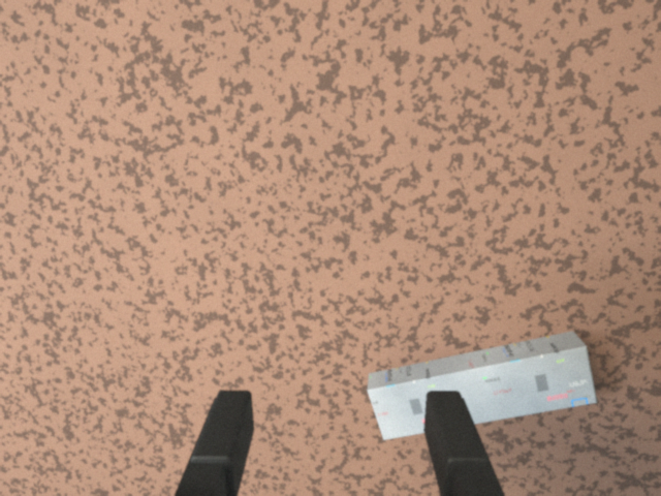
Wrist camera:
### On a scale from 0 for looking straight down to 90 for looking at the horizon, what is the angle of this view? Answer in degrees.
about 18°

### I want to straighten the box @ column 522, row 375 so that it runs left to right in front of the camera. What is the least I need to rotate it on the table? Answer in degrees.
about 18°

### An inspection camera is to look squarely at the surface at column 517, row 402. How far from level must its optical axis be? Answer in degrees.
about 90°

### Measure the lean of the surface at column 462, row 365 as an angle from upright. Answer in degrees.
about 0°

